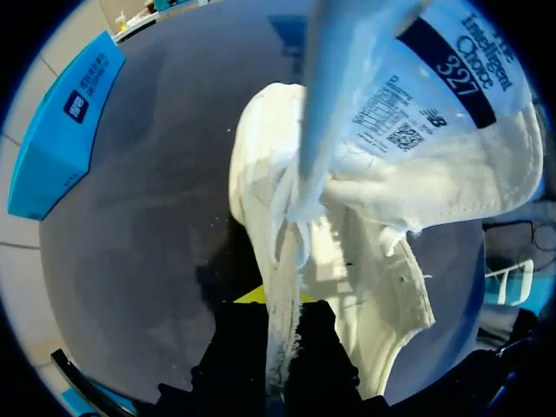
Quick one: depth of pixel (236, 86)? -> 19.4 cm
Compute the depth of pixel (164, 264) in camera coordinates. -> 15.8 cm
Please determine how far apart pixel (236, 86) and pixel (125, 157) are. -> 17.5 cm
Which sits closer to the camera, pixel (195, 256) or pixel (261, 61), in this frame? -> Pixel (195, 256)
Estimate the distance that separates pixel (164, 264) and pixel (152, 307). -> 5.7 cm
